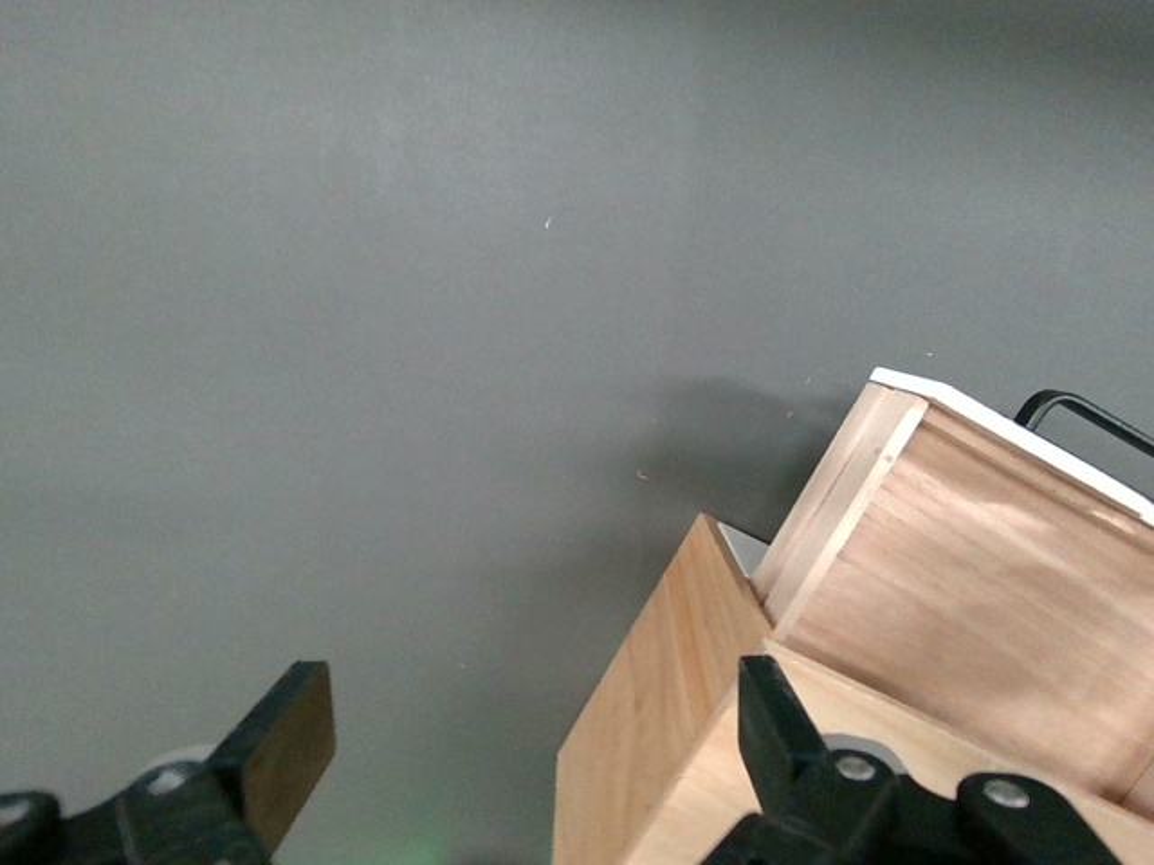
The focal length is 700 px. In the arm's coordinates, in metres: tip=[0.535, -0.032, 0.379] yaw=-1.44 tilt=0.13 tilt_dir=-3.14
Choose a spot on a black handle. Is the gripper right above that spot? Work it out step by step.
Black handle: pixel (1043, 400)
Where the gripper would land: (576, 413)
Offset right in the image ≈ 0.264 m
Offset up in the image ≈ 0.029 m
Image right, in the arm's axes = (cos(yaw), sin(yaw)) = (cos(-1.44), sin(-1.44)) = (0.130, -0.991)
Image up, in the arm's axes = (-sin(yaw), cos(yaw)) = (0.991, 0.130)
Move = offset right * image right + offset up * image up = 0.264 * (0.130, -0.991) + 0.029 * (0.991, 0.130) = (0.063, -0.258) m
Target = tip + move = (0.535, -0.032) + (0.063, -0.258) = (0.598, -0.290) m
Length of the move = sqrt(0.063^2 + (-0.258)^2) = 0.266 m
Lined up (within 0.02 m)? 0.266 >= 0.02, so no
